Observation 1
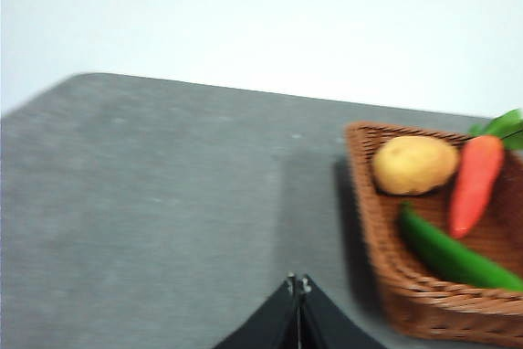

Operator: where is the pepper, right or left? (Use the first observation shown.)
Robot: right
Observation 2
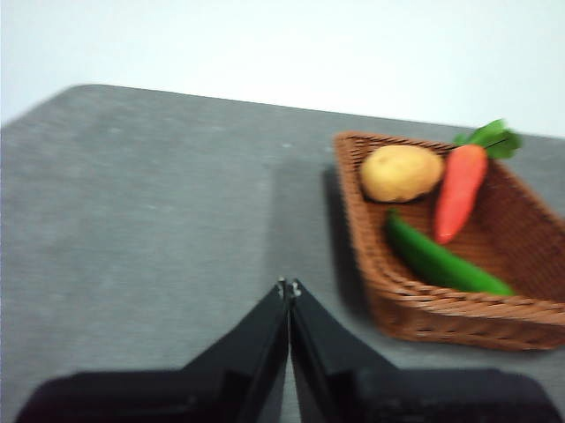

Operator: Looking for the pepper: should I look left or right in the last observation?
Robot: right
